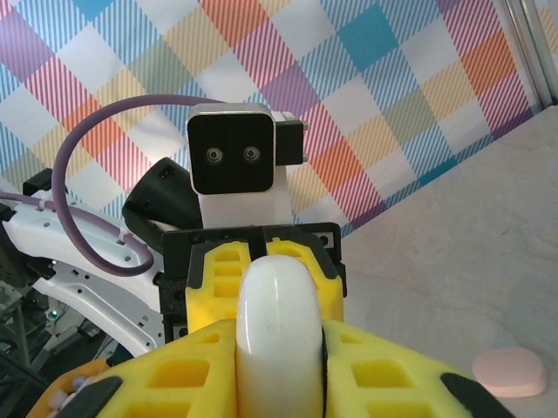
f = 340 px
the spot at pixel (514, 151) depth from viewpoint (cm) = 60
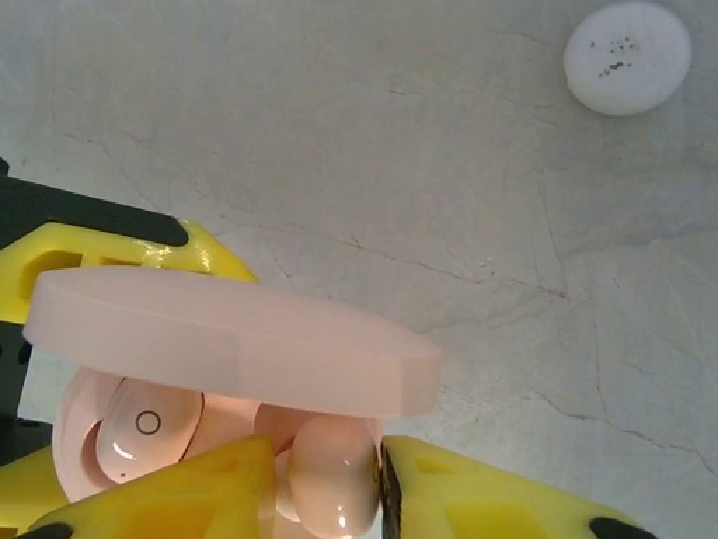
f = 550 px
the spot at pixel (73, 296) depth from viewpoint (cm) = 7
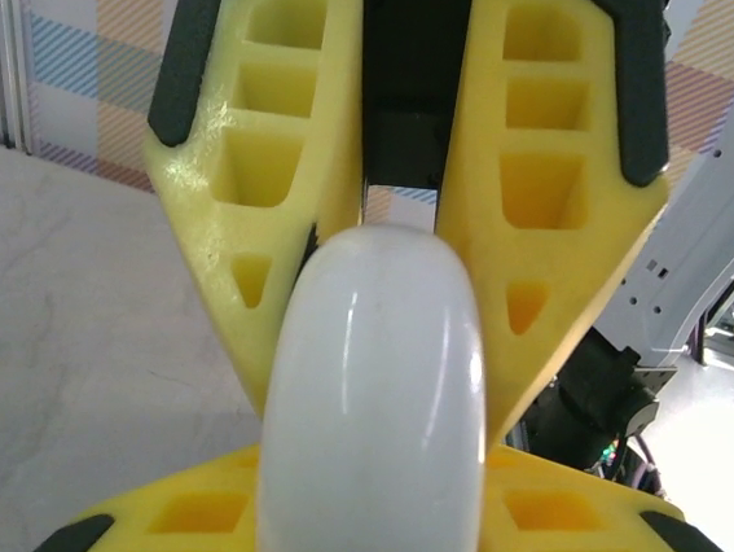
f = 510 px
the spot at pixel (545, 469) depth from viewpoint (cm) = 7
